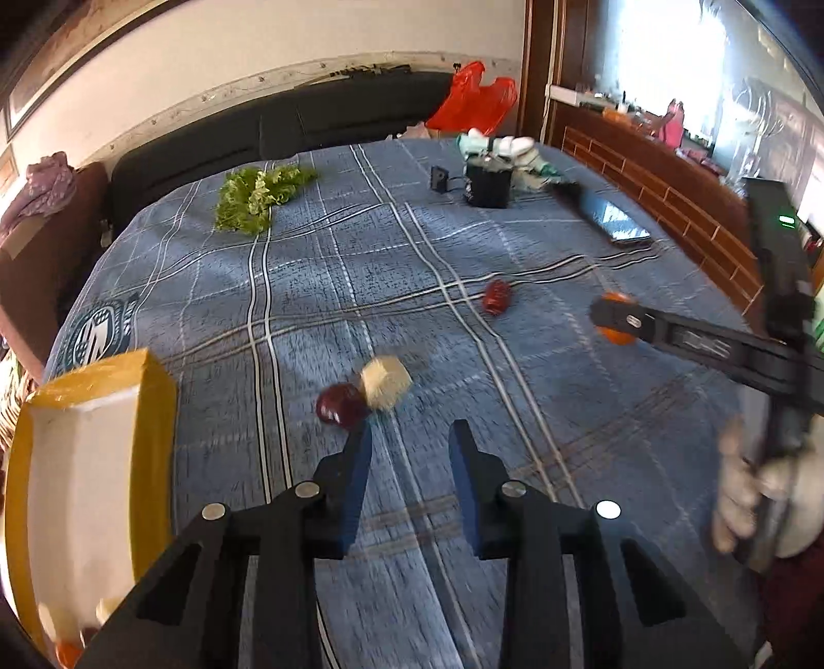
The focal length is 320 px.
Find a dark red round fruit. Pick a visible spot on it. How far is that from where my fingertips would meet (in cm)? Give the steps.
Where the fingertips would meet: pixel (409, 428), depth: about 13.1 cm
Dark red round fruit: pixel (341, 405), depth: about 17.4 cm
Forward = object depth - fingertip depth = 17.4 - 13.1 = 4.3 cm
Right of the fingertips: about -3.9 cm
Down from the fingertips: about -0.2 cm
Straight-line distance = sqrt(forward^2 + right^2 + down^2) = sqrt(4.3^2 + (-3.9)^2 + (-0.2)^2) = 5.8 cm
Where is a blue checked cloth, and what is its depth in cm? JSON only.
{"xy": [373, 263], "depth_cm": 27.1}
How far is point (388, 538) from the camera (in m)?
0.14
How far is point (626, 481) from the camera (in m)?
0.15
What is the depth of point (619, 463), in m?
0.16
